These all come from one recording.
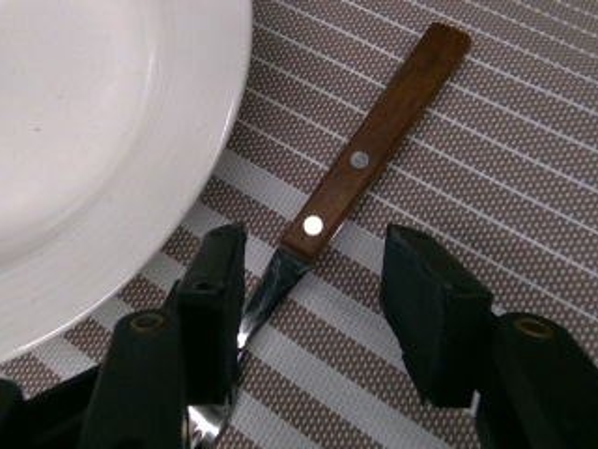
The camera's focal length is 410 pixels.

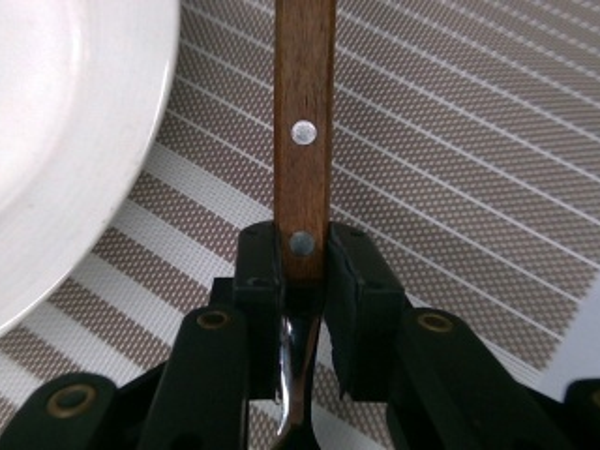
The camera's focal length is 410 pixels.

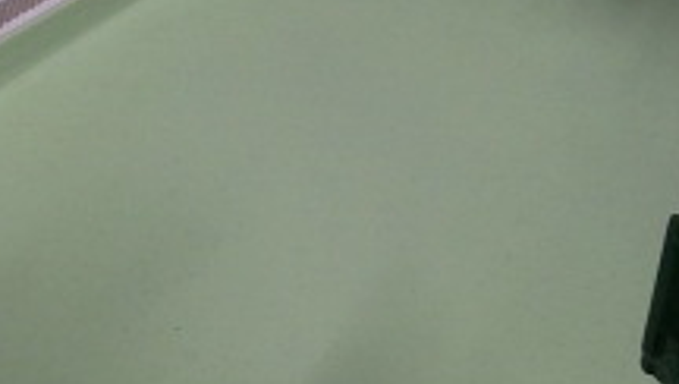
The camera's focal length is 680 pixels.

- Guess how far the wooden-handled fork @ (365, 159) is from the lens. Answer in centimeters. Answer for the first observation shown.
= 14.2
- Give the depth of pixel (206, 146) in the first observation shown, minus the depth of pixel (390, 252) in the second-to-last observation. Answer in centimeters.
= -2.2
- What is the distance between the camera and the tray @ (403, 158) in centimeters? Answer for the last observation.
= 22.8
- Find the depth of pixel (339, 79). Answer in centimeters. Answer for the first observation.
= 15.9
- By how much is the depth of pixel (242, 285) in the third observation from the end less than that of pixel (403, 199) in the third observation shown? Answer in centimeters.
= 12.4
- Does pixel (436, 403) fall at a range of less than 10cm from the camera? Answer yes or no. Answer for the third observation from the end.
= yes
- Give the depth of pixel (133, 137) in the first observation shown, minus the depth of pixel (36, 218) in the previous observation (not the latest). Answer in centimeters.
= 2.9
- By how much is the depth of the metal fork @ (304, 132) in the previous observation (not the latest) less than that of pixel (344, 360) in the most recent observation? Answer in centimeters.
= 8.9
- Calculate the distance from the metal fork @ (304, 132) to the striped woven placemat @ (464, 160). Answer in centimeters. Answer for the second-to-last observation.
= 8.3
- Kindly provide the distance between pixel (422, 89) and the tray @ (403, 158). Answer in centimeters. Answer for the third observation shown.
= 3.9
